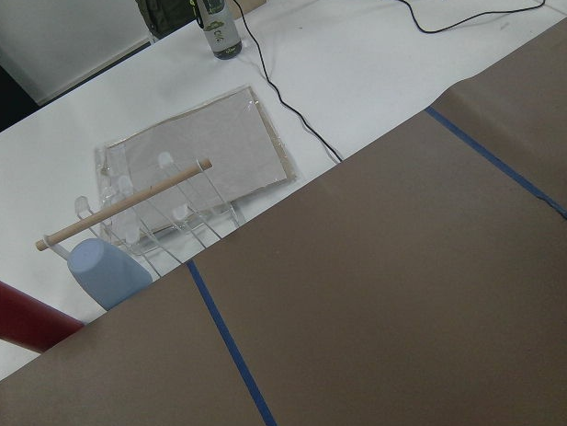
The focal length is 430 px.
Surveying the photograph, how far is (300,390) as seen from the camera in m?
0.46

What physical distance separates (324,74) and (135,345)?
61.5cm

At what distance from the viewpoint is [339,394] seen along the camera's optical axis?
0.44m

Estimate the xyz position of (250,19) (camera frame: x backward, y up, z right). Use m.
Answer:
(-1.029, 0.462, -0.079)

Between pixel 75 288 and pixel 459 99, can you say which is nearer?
pixel 459 99

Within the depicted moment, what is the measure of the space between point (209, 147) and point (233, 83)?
7.24 inches

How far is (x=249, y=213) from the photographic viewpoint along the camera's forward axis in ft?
2.37

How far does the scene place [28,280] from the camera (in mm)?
763

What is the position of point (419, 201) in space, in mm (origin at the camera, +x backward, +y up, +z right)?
(-540, 14, 172)

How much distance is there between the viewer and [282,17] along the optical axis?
1.01 m

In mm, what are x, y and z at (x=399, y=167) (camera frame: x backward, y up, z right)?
(-575, 61, 156)

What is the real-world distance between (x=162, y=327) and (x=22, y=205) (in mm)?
531

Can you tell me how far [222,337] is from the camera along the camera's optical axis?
50.8 centimetres

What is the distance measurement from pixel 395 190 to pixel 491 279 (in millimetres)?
159

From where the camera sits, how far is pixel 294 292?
51.7 centimetres

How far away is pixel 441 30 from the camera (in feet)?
2.80

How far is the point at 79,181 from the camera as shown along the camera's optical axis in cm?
87.0

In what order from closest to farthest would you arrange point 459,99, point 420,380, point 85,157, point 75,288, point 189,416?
point 420,380 < point 189,416 < point 459,99 < point 75,288 < point 85,157

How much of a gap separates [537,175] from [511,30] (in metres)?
0.43

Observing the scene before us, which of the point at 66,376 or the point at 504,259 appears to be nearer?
the point at 504,259

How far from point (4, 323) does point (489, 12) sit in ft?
3.23

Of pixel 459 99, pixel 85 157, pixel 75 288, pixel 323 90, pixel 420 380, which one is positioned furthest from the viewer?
pixel 85 157

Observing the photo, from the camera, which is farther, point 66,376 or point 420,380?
point 66,376
